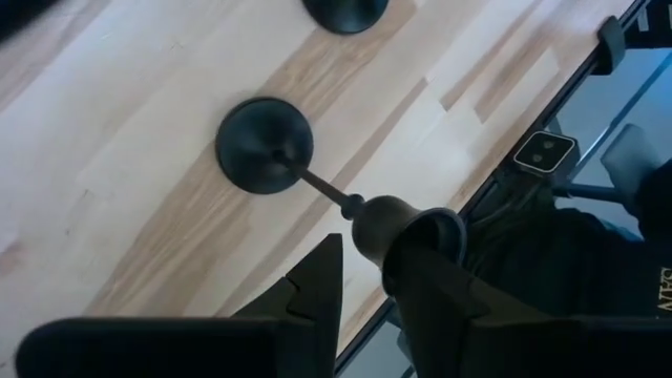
I want to know the distance between the gripper fingertips and the black candle stick holder seen at (x=347, y=16).
A. 64.7 cm B. 18.5 cm C. 28.0 cm D. 42.6 cm
Answer:
B.
